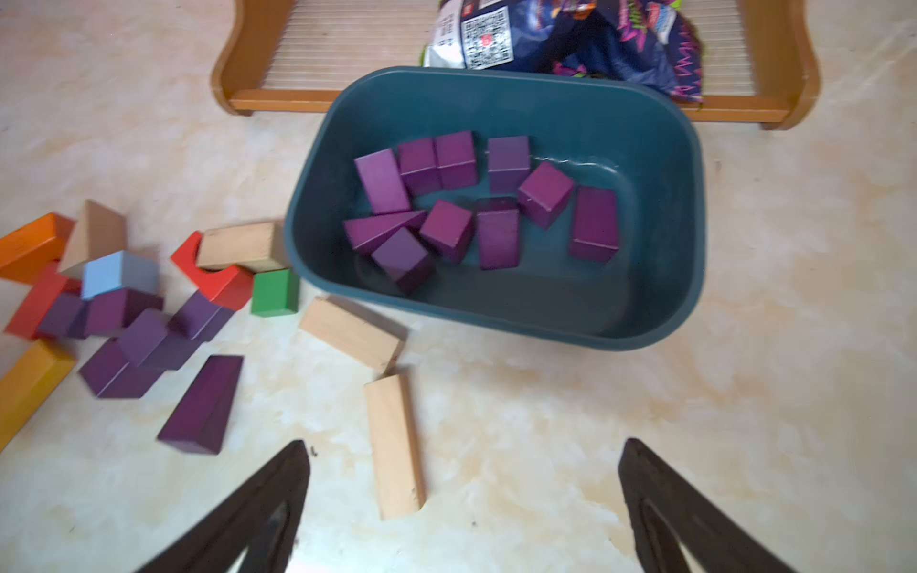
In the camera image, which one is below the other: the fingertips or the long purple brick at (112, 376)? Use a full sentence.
The fingertips appear below the long purple brick at (112, 376) in the camera image.
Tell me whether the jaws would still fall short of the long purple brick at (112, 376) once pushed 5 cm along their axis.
Yes
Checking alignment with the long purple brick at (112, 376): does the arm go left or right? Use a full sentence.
Relative to the end effector, the long purple brick at (112, 376) falls on the left.
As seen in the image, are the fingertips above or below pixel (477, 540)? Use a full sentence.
In the image, the fingertips are above pixel (477, 540).
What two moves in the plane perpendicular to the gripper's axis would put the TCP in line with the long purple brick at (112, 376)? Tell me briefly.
Move 24.3 cm to the left and 7.1 cm down.
